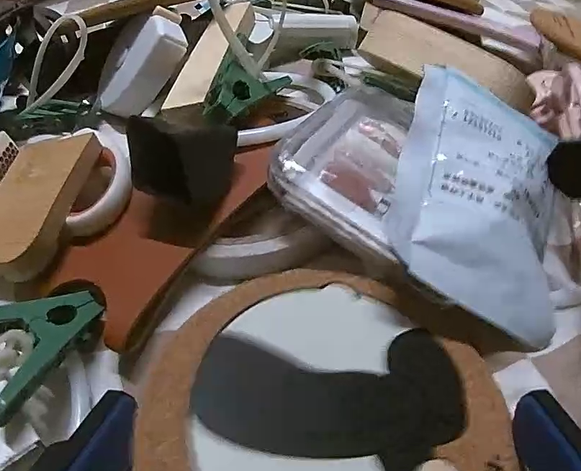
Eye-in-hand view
Prompt: How far into the scene is the spot at pixel [551, 123], counting from the camera? Tell me briefly.
Response: Depth: 163 millimetres.

Prompt: The spot at pixel [483, 464] or the packet seen at [480, 200], which one's closer? Tell me briefly.
Response: The spot at pixel [483, 464] is the nearer one.

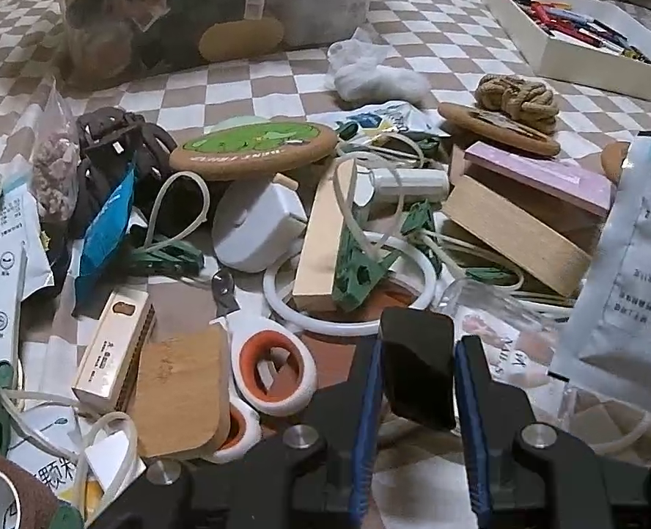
Prompt: How far into the scene is the spot at pixel [114, 286], counting from the camera? Tell me briefly.
Response: Depth: 215 millimetres.

Prompt: The small black block seen at [420, 370] or the spot at pixel [597, 5], which one's closer? Tell me briefly.
Response: The small black block seen at [420, 370] is the nearer one.

